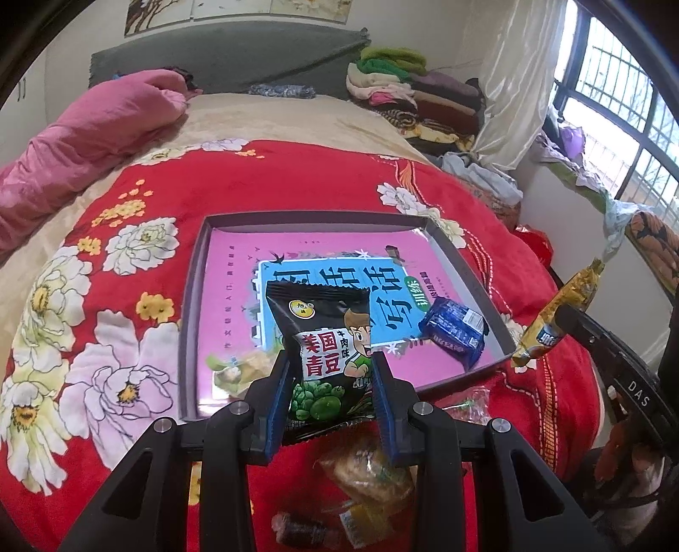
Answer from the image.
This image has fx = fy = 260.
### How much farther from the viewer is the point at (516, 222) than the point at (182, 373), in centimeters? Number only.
117.3

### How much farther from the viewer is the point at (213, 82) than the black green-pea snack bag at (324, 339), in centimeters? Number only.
113.6

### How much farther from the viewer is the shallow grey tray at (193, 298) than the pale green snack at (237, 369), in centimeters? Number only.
4.3

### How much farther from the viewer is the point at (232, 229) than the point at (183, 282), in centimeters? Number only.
5.8

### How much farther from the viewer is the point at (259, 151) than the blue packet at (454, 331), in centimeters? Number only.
26.7

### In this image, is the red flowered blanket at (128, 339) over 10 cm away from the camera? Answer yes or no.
yes

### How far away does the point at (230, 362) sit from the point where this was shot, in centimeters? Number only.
17.0

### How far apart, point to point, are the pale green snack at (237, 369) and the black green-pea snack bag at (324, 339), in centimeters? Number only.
9.8

